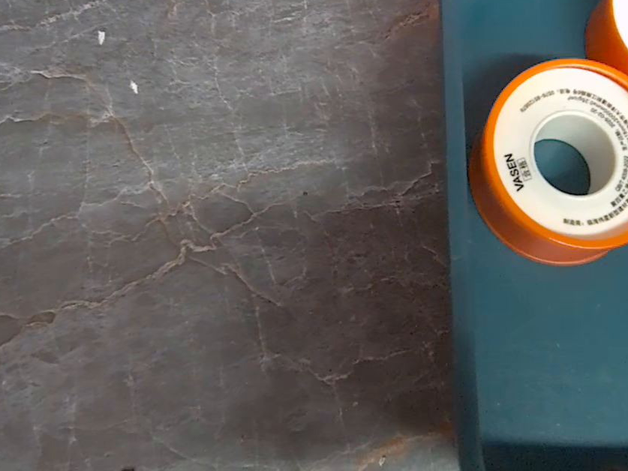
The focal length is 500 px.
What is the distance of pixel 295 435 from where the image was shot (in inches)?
7.56

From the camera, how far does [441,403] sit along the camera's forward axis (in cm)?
18.8

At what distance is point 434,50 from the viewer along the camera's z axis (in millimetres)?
220

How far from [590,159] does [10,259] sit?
9.22 inches

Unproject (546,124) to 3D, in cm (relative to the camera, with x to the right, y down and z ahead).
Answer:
(8.9, -4.0, 18.4)

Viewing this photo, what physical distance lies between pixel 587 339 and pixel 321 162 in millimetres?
123

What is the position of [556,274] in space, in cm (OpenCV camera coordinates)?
(9.5, 1.4, 19.0)

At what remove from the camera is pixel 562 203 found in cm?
17.3

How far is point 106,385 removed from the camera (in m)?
0.202

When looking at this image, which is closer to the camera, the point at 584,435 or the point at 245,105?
the point at 584,435

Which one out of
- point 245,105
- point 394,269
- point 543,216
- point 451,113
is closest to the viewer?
point 451,113

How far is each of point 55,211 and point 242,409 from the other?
108 millimetres

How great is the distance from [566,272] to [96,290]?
0.604ft

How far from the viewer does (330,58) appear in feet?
0.735

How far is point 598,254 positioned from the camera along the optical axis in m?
0.175

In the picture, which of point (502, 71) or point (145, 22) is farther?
point (145, 22)

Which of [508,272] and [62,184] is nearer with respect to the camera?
[508,272]

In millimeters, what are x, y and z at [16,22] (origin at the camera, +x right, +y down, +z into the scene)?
(-133, -91, 240)

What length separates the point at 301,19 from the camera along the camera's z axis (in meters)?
0.229

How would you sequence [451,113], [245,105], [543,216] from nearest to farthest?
[451,113]
[543,216]
[245,105]

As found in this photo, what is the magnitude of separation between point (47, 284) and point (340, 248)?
11.6cm

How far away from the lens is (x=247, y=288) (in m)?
0.205

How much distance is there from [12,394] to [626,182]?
23.8cm
